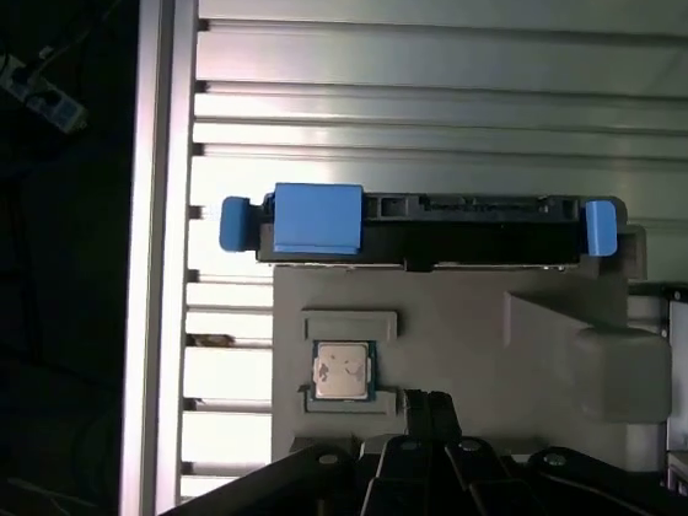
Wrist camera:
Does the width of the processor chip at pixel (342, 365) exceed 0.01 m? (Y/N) Y
